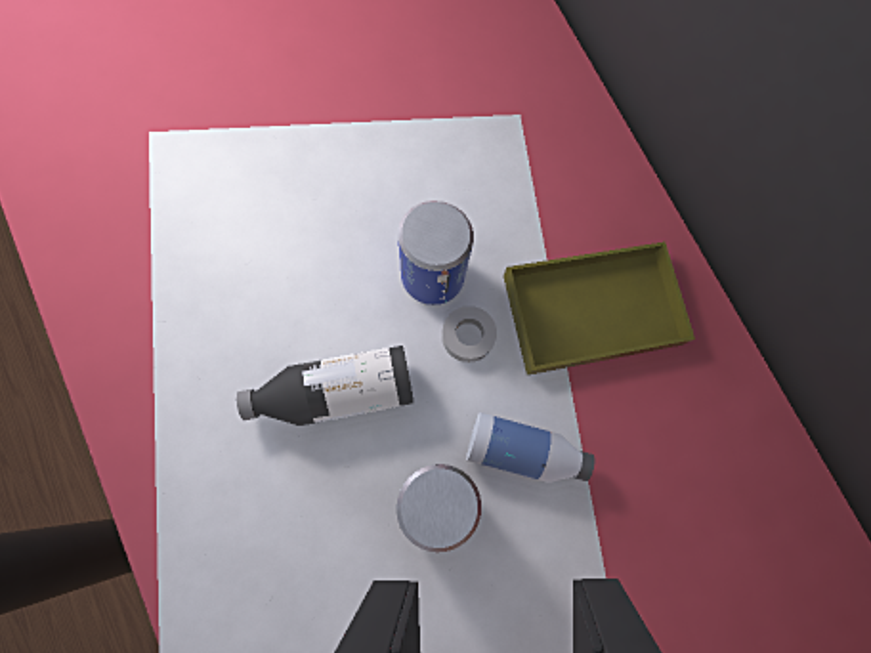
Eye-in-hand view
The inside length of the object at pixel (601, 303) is 191 mm.
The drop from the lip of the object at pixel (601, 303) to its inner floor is 23 mm.
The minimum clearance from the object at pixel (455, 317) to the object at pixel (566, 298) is 26 mm.
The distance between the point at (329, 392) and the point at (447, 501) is 160 mm.
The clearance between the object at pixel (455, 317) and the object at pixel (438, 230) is 16 mm.
